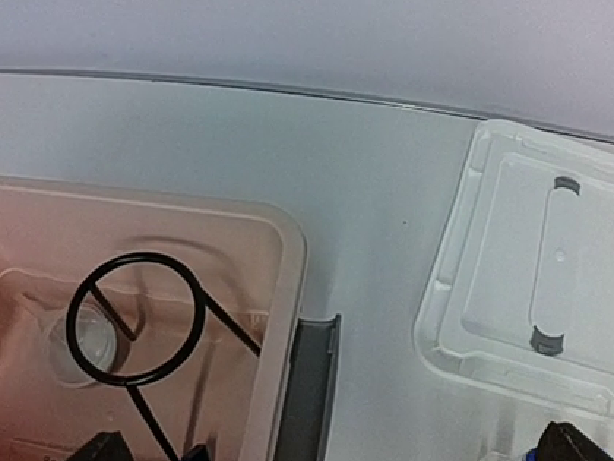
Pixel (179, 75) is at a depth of 61.8 cm.
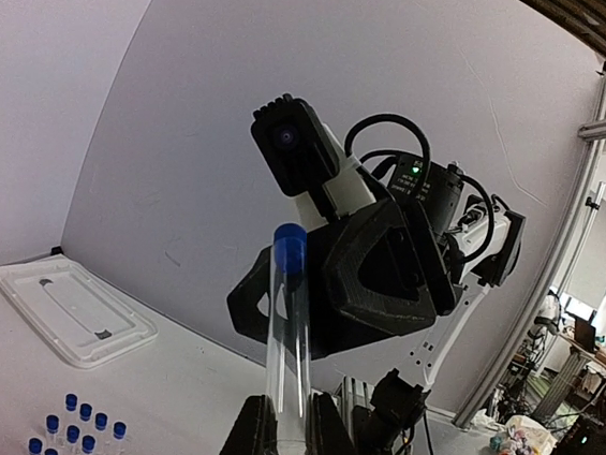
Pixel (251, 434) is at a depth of 7.2 cm.
